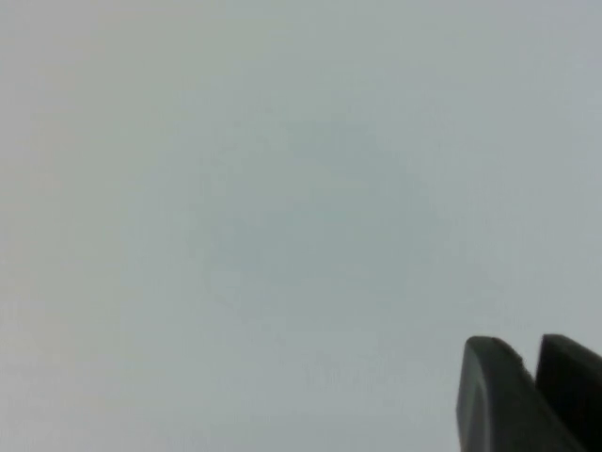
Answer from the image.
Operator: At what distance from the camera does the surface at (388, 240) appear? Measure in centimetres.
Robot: 35.9 centimetres
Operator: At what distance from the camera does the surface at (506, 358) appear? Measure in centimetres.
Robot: 9.9 centimetres
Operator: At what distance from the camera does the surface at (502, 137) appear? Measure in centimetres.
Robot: 35.5 centimetres
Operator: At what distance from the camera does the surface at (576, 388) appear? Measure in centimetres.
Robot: 9.6 centimetres
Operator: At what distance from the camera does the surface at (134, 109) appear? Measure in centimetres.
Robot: 35.9 centimetres
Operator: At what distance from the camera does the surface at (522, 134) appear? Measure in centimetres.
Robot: 35.4 centimetres
